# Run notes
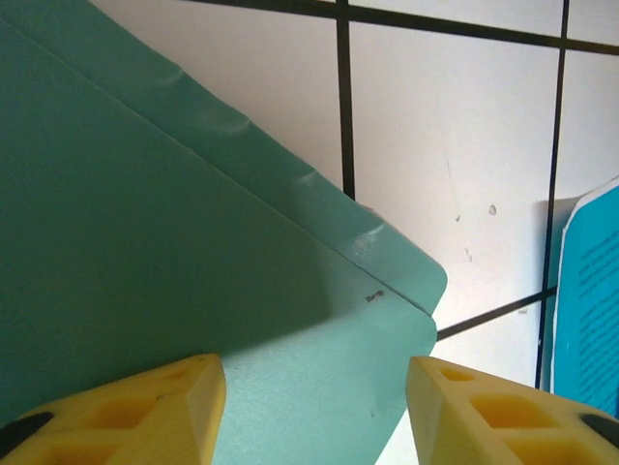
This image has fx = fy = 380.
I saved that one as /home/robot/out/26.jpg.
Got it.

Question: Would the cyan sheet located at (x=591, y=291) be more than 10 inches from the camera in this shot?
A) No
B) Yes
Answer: A

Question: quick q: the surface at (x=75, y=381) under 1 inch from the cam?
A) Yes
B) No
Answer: B

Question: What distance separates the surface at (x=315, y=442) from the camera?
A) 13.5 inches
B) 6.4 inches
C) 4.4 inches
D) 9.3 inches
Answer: C

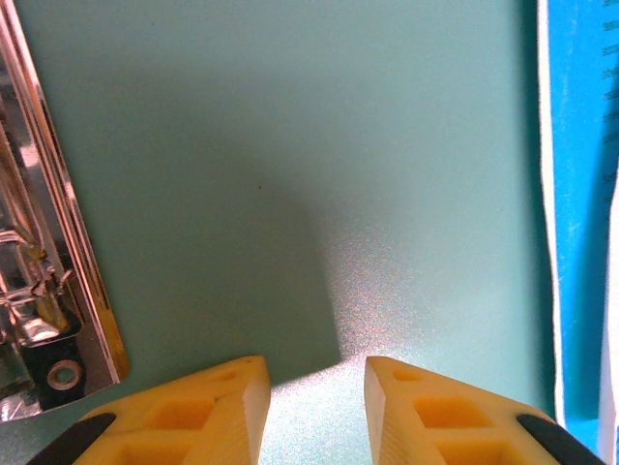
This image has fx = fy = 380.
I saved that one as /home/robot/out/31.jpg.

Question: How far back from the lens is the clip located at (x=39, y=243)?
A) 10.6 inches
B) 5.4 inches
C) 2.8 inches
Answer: C

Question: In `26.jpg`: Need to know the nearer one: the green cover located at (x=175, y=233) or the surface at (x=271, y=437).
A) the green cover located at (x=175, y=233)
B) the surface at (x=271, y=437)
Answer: A

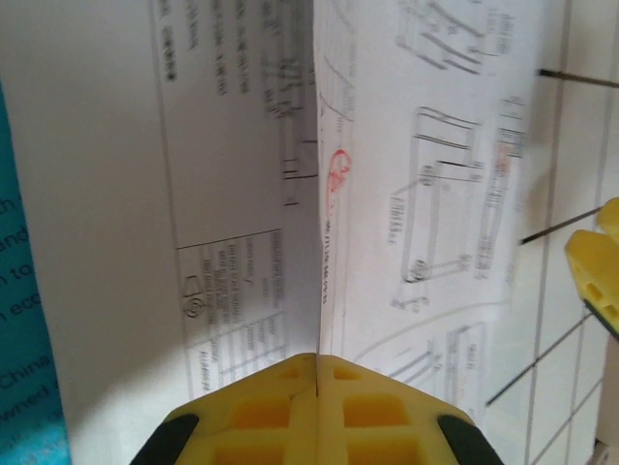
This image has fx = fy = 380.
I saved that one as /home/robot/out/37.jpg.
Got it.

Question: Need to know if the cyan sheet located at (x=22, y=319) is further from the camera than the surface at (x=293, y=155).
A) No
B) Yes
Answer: A

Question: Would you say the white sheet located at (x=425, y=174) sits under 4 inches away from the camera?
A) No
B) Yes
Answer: A

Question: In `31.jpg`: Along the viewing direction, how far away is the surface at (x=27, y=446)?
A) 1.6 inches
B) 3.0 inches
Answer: B

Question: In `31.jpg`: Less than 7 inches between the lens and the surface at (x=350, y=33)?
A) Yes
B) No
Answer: A

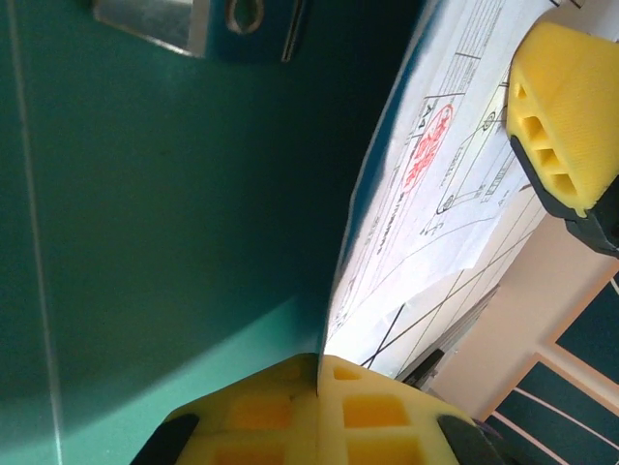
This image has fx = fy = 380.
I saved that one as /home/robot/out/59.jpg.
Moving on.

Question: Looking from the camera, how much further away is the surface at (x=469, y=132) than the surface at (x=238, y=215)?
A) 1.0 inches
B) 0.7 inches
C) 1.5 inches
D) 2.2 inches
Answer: D

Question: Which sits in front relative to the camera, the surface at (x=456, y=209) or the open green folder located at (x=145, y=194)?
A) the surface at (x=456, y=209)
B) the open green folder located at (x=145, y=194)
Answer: B

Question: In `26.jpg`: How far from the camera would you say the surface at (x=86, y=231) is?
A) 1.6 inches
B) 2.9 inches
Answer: B

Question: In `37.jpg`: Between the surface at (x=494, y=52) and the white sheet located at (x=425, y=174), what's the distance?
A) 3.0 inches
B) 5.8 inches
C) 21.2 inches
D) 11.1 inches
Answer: A

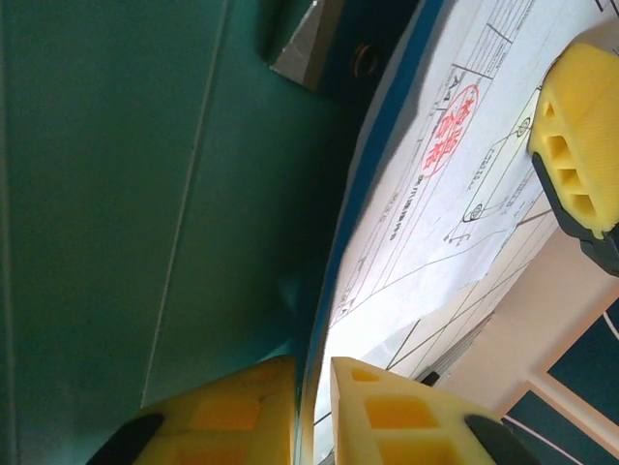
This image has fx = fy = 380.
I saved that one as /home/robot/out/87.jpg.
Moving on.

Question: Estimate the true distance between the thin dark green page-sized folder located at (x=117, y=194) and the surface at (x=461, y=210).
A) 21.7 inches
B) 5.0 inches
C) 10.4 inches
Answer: B

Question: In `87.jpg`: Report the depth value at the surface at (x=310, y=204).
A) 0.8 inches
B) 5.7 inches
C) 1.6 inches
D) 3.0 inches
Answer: D

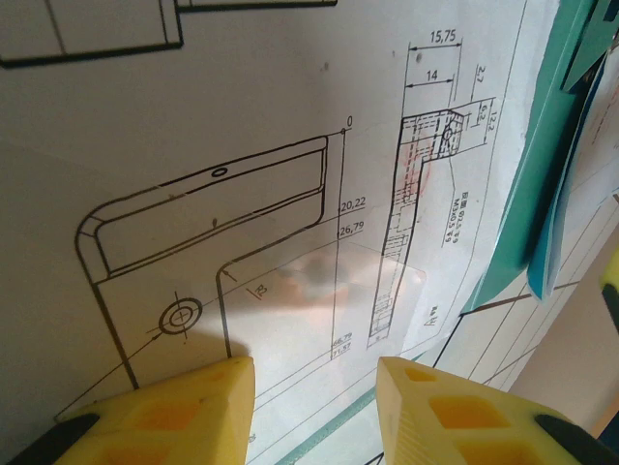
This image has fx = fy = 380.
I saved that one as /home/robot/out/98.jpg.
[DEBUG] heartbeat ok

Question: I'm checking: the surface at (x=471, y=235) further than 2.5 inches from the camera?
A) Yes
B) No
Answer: A

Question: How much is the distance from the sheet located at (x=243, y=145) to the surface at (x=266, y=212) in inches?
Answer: 0.6 inches.

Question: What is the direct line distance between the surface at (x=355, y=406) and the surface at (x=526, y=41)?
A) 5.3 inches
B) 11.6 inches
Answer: A

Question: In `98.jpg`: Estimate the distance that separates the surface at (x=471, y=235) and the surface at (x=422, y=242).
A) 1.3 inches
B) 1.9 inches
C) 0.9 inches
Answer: A

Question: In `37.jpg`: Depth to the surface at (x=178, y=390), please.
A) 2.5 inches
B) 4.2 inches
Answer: B

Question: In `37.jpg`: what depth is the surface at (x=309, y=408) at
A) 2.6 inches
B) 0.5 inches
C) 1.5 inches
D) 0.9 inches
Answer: A

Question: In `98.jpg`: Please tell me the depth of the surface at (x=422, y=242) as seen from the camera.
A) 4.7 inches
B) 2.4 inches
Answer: A

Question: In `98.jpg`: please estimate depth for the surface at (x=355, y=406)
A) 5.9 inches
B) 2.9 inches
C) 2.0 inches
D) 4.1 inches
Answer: A

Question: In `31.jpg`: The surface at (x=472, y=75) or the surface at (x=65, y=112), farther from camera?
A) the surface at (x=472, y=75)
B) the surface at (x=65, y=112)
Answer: A

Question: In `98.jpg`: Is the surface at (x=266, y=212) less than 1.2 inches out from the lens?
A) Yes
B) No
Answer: B

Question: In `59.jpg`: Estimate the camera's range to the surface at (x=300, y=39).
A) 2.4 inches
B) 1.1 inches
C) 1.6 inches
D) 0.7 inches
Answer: A

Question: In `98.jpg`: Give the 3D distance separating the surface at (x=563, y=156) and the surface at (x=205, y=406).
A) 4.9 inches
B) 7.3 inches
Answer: B

